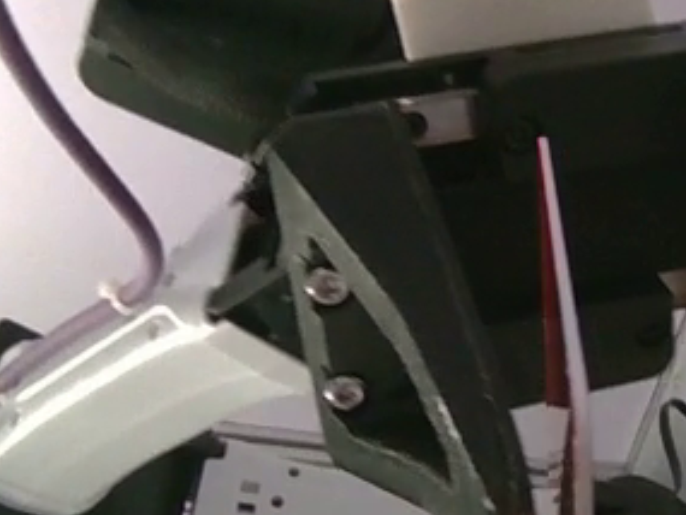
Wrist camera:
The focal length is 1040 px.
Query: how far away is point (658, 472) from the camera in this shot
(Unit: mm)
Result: around 844 mm
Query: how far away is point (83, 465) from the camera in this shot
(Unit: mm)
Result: around 434 mm
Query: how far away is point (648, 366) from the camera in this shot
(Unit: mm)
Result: around 201 mm
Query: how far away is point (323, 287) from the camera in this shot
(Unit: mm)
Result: around 176 mm
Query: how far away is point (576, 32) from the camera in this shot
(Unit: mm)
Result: around 191 mm
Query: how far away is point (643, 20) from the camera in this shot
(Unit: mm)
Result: around 191 mm
